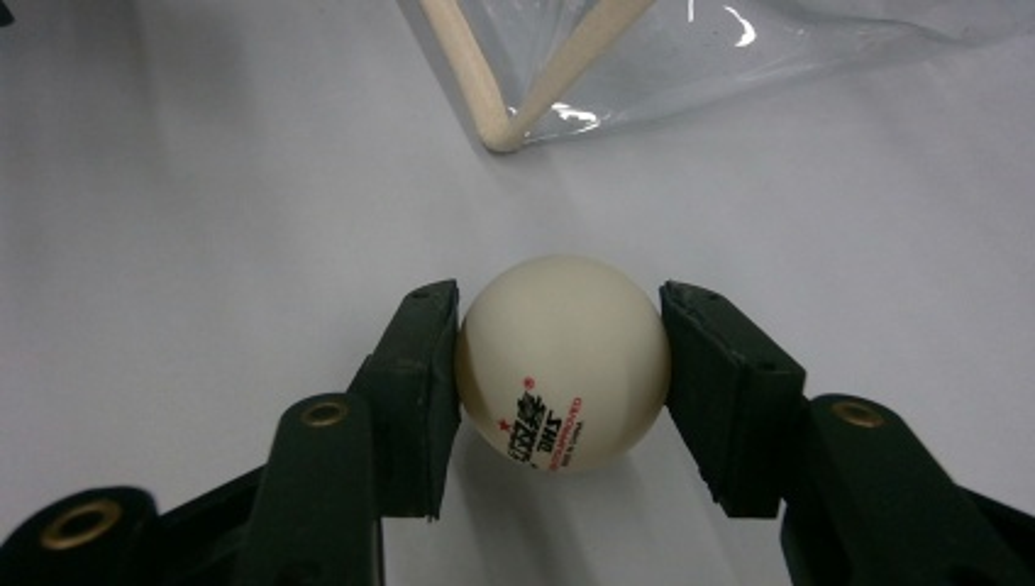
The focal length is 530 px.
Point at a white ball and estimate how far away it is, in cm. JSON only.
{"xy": [562, 362], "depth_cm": 6.9}
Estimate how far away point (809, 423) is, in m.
0.065
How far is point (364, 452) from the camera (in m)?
0.058
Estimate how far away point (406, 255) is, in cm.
13.6
